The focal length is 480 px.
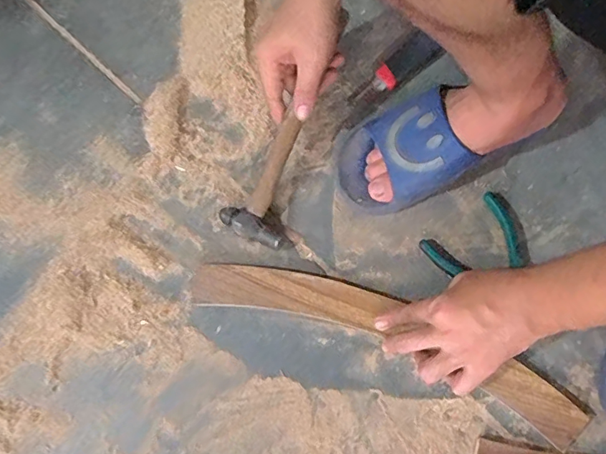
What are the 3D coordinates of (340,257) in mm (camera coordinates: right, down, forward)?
(46, 36, 556)

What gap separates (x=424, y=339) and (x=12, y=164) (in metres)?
0.54

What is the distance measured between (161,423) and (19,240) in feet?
0.90

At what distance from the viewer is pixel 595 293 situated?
33.3cm

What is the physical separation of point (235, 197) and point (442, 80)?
298 millimetres

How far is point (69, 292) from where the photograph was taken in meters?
0.59

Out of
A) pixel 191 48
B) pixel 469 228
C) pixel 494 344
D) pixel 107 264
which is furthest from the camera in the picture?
pixel 191 48

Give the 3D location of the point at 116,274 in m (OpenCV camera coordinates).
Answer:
(-0.205, 0.056, 0.594)

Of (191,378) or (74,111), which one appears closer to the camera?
(191,378)

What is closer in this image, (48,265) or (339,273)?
(339,273)

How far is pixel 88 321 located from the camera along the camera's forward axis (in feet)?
1.91

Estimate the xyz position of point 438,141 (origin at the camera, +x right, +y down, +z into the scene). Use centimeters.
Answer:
(14.7, -9.2, 50.7)

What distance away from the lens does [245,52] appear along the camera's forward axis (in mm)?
645

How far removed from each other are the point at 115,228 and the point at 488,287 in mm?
432

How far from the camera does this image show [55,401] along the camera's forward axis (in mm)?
564

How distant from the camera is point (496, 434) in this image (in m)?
0.47

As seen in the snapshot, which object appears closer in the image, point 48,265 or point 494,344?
point 494,344

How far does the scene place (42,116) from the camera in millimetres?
672

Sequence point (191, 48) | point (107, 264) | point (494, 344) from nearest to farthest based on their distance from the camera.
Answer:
1. point (494, 344)
2. point (107, 264)
3. point (191, 48)

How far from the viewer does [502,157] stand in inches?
21.93

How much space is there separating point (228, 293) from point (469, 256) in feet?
0.90

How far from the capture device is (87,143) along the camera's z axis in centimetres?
65.1

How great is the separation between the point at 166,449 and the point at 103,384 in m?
0.10
